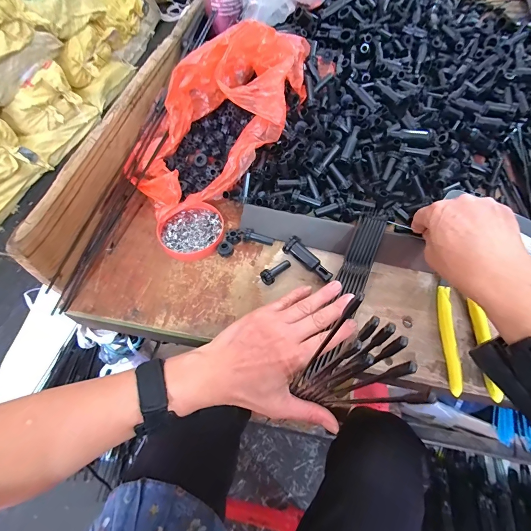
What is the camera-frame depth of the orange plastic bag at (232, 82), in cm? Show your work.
Opposite edges: (293, 34), (142, 193)
Physical size parallel to the image plane ≈ 28.9 cm
Apparent size = √((293 − 142)² + (193 − 34)²) = 219 px
Focal length ≈ 310 px
Depth = focal length × physical size / apparent size = 310 × 28.9 / 219 = 40.9 cm
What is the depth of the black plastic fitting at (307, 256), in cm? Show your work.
Opposite edges: (287, 241), (331, 279)
Physical size parallel to the image plane ≈ 6.9 cm
Apparent size = √((331 − 287)² + (279 − 241)²) = 58 px
Depth = focal length × physical size / apparent size = 310 × 6.9 / 58 = 36.9 cm
